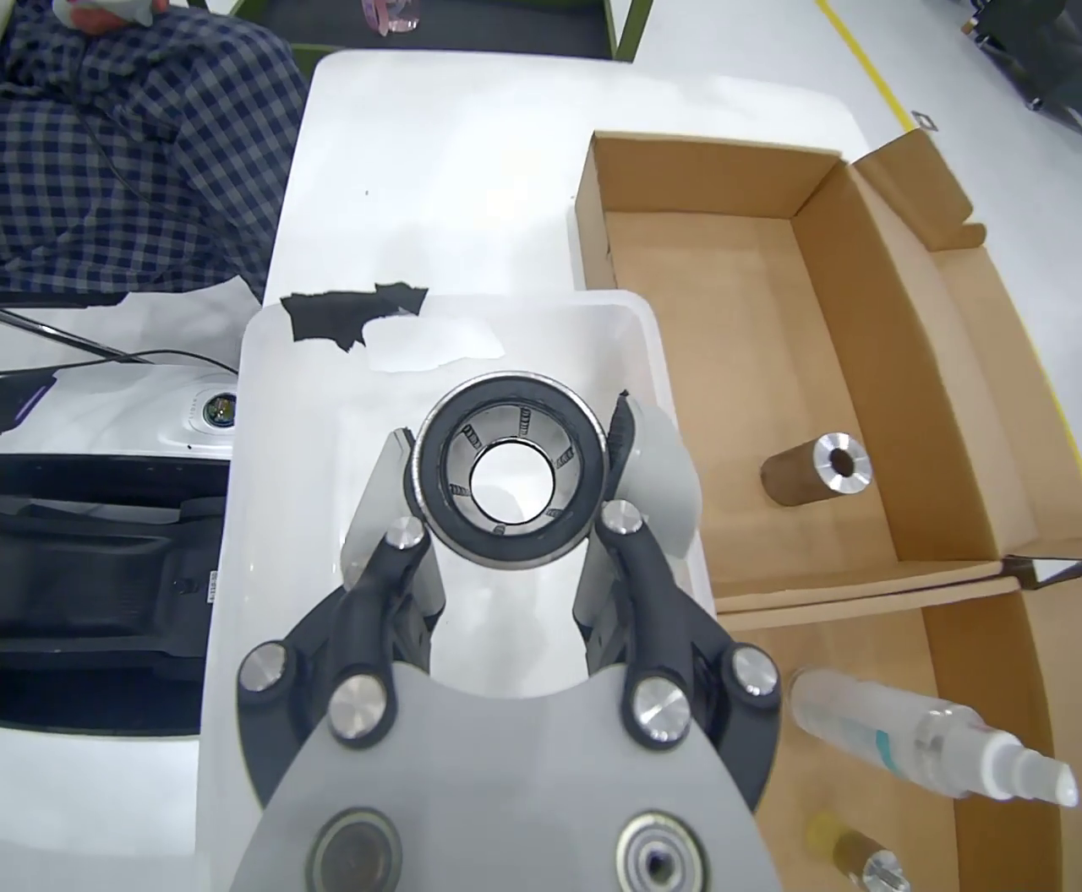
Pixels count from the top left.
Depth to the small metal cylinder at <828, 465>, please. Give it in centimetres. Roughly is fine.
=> Close to 23 centimetres.
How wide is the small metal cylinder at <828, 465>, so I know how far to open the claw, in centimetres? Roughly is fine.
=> 4 centimetres
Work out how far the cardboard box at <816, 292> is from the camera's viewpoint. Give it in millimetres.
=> Looks like 326 millimetres.
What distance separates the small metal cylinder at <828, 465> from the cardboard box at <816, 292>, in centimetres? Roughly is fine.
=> approx 18 centimetres
